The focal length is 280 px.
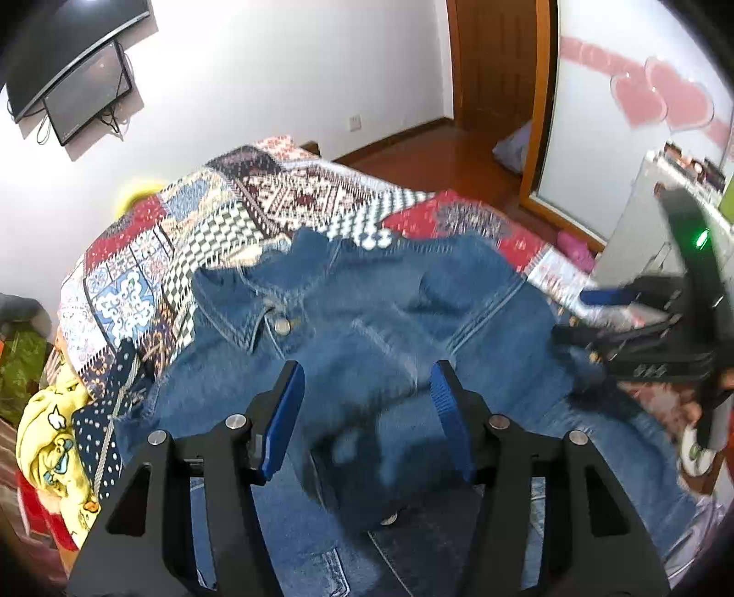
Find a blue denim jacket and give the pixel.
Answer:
[367, 322]

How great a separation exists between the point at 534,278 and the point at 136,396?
53.3cm

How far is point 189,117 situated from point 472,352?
138.7 cm

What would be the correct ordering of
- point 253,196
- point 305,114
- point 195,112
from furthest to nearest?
point 305,114
point 195,112
point 253,196

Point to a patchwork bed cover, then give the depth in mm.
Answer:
[285, 193], 506 mm

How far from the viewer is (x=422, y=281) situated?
10.68 inches

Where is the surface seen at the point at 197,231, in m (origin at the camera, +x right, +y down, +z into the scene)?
(-0.284, -0.107, 0.400)

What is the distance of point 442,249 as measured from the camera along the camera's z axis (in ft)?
1.053

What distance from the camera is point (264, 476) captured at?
60mm

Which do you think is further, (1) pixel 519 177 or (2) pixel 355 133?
(2) pixel 355 133

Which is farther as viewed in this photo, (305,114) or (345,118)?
(345,118)

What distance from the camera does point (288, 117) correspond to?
47.47 inches

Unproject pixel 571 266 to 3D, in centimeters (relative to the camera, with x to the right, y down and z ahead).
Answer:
(28.6, -4.1, 31.8)

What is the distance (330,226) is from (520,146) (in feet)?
4.424

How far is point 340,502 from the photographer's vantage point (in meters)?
0.170

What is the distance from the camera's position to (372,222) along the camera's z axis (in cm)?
40.4

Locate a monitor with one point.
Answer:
(87, 92)

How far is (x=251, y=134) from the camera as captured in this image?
1143 millimetres

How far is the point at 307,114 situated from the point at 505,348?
151.8cm

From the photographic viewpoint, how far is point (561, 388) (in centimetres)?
19.3
